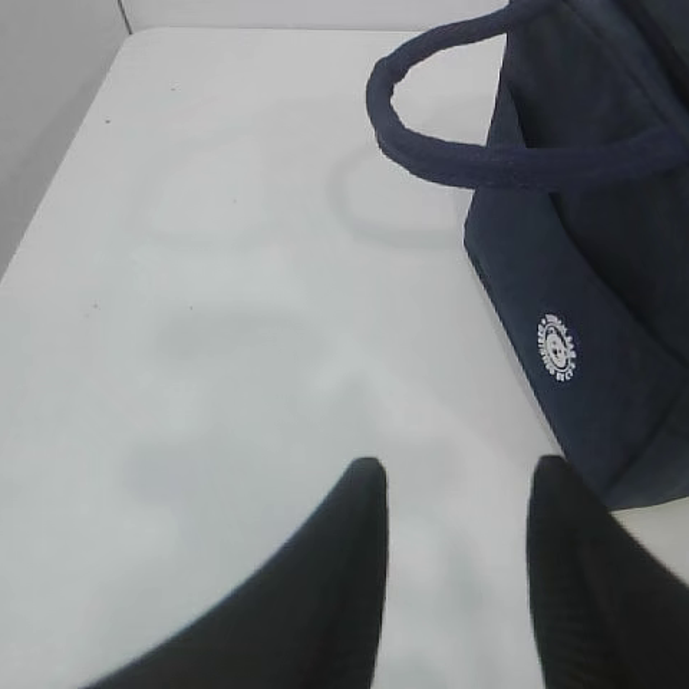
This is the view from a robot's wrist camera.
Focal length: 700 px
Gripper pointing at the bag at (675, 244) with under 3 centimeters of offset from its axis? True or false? False.
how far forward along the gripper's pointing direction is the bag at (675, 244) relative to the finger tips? 16 centimeters.
